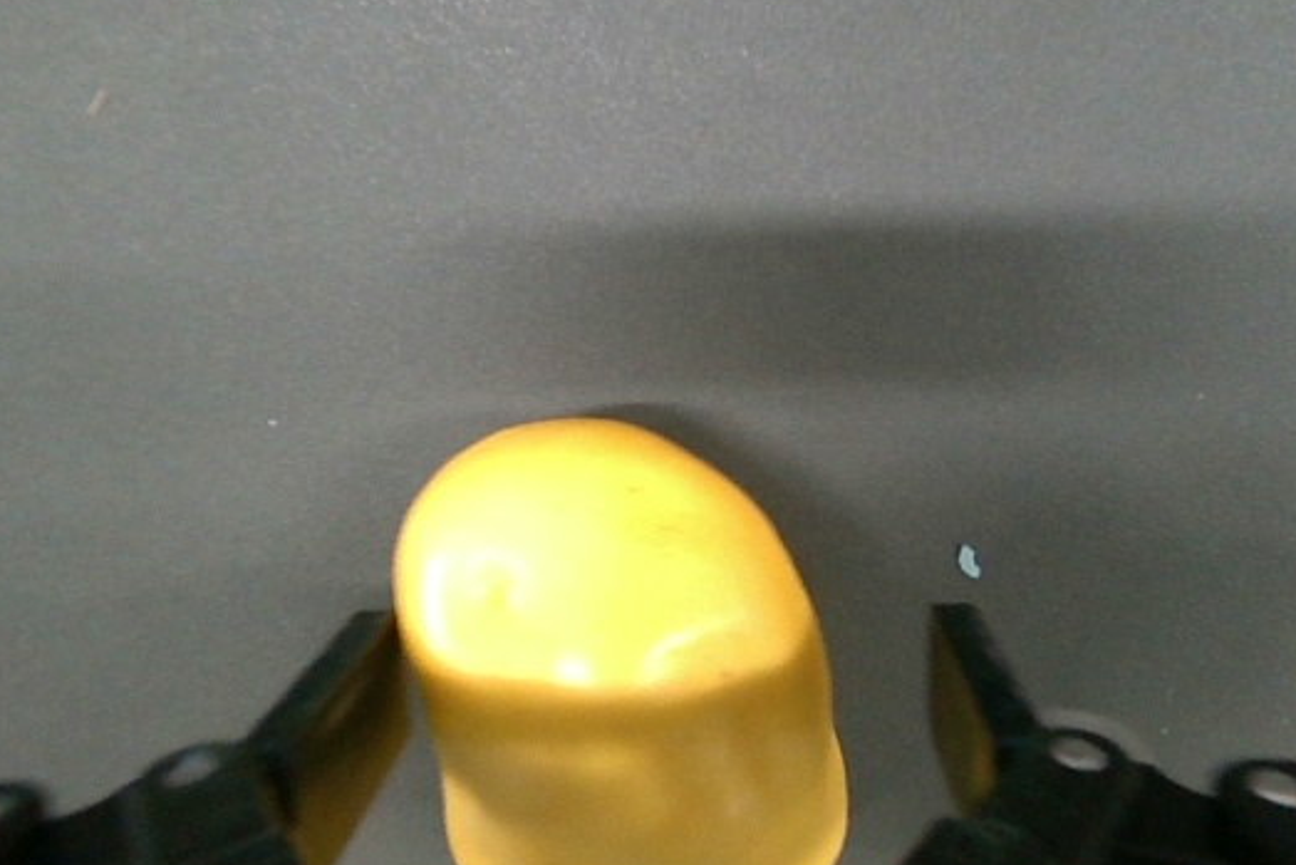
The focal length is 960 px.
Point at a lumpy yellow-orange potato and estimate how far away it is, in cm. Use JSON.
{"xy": [610, 635], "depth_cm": 12.1}
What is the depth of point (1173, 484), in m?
0.169
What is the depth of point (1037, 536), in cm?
17.0
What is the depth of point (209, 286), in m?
0.161
